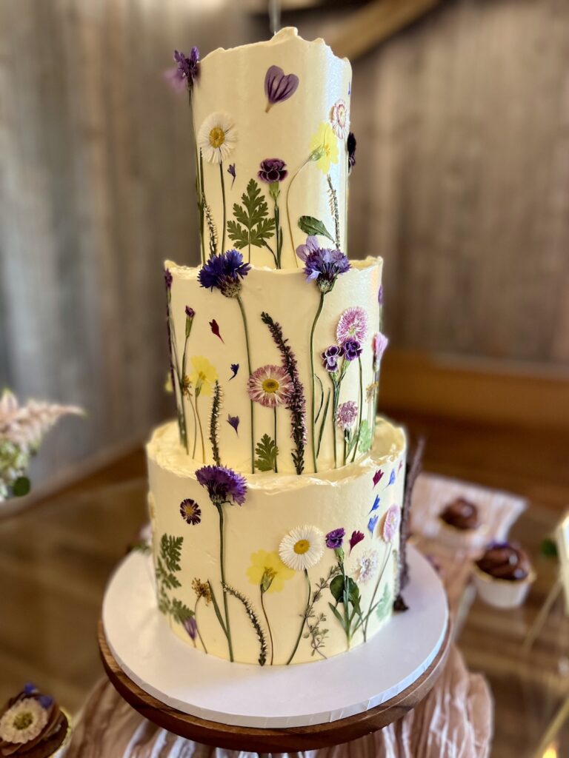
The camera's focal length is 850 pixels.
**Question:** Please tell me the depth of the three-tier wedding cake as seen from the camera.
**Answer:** 0.643 meters

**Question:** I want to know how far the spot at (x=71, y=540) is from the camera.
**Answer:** 1.071 meters

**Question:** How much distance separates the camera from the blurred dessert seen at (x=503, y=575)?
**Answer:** 0.952 meters

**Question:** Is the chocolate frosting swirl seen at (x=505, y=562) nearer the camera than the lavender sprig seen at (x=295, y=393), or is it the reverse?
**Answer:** the lavender sprig

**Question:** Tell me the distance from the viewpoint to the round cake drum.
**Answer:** 0.649 meters

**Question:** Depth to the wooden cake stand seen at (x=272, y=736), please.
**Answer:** 0.613 meters

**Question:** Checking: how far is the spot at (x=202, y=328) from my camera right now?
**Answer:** 0.652 meters

